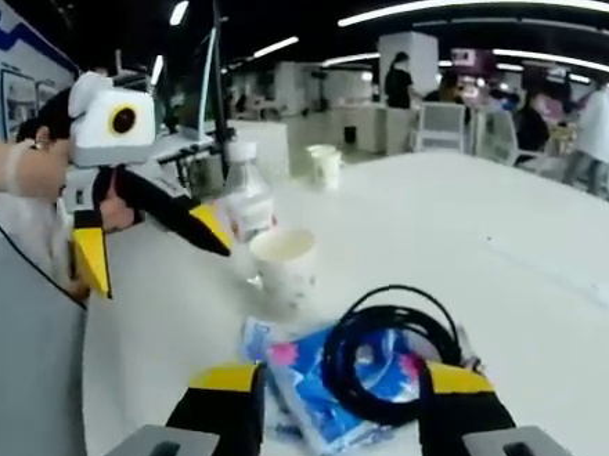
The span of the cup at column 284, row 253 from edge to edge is 2 inches.
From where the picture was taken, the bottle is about 12 inches away.
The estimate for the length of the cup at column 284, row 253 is 4 inches.
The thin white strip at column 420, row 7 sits 127 inches from the camera.
